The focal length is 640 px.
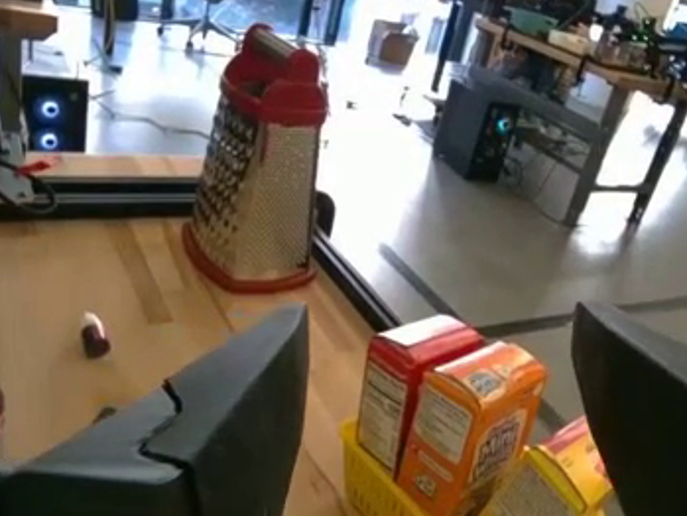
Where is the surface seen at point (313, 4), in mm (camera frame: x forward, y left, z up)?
(4658, 211, 1869)

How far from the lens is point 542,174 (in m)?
3.599

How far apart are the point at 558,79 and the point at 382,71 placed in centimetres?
175.1

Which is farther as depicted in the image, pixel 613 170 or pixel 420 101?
pixel 420 101

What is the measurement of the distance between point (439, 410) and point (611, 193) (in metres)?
3.600

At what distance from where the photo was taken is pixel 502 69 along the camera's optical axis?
386.2cm

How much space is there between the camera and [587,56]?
3.135m

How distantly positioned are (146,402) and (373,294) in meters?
0.614

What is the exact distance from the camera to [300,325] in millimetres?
99

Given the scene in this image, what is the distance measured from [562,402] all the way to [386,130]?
2.563 meters

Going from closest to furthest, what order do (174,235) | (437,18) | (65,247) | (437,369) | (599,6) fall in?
(437,369), (65,247), (174,235), (599,6), (437,18)

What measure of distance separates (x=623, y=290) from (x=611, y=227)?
0.769 m

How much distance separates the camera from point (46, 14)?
148.8cm

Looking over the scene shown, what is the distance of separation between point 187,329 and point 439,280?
2.025m

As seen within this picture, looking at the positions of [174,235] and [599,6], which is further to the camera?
[599,6]

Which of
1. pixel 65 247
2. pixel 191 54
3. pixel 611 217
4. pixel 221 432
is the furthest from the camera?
pixel 191 54

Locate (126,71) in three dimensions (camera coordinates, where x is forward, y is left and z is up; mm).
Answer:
(3801, 1260, 1095)

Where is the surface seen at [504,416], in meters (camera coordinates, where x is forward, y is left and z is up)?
(0.375, -0.096, -0.093)

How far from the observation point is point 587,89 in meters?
3.554

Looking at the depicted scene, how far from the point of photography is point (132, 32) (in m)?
4.619

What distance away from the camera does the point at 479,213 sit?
3.246m

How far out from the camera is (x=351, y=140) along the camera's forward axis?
3862 mm

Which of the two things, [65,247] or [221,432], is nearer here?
[221,432]
